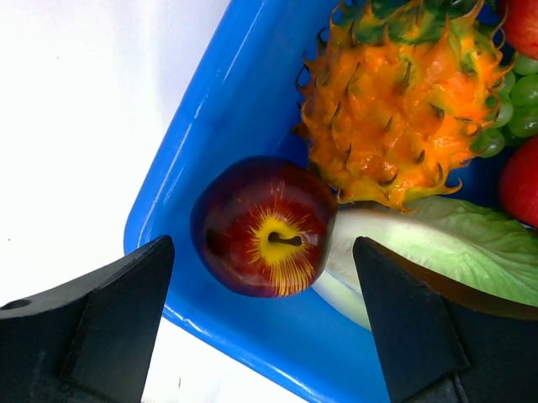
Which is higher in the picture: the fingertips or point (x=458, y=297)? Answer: The fingertips.
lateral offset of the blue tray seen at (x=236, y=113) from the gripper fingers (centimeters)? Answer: Left by 1.4 cm.
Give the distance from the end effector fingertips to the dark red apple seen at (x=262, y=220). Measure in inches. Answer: 0.5 in.
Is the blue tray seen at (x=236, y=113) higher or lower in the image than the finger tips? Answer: Higher.
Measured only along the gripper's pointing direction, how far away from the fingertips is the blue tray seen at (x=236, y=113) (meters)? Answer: 0.047 m.
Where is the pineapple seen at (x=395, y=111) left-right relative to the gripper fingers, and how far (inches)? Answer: Right by 2.2 in.
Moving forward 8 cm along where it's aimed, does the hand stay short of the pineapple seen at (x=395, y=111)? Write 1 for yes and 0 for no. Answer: 0
